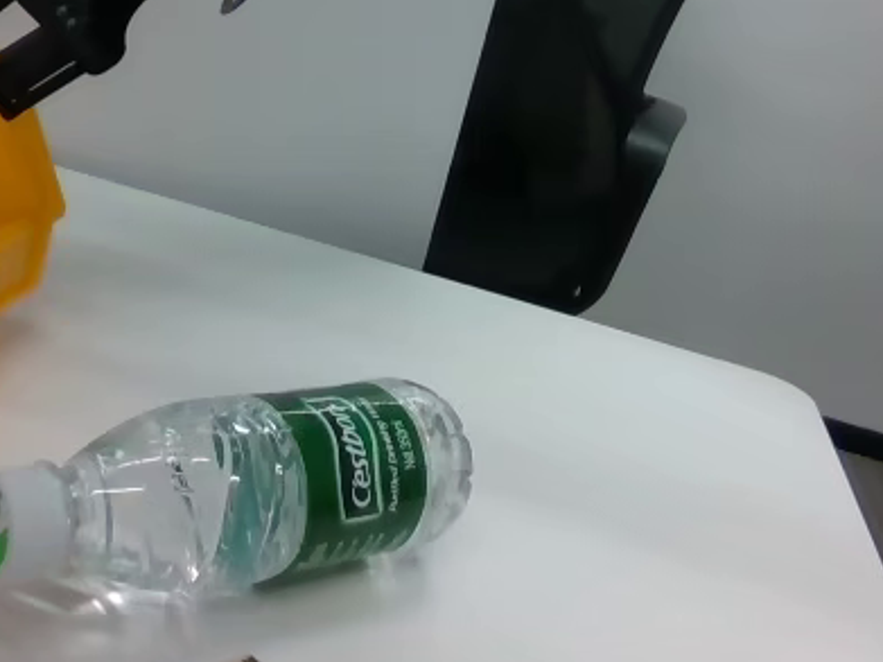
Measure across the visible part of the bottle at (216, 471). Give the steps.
Real size ≈ 5.8 cm
Endpoints: (209, 401), (230, 590)
Size in pixels = √((230 - 209)² + (590 - 401)²) = 190 px
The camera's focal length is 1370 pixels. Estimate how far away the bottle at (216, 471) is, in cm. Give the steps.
Depth = focal length × real size / size in pixels = 1370 × 5.8 / 190 = 41.8 cm
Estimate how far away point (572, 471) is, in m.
0.600
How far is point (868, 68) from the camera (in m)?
2.508
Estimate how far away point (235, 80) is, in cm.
86.6
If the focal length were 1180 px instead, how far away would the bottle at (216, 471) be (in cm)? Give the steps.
Depth = focal length × real size / size in pixels = 1180 × 5.8 / 190 = 36.0 cm
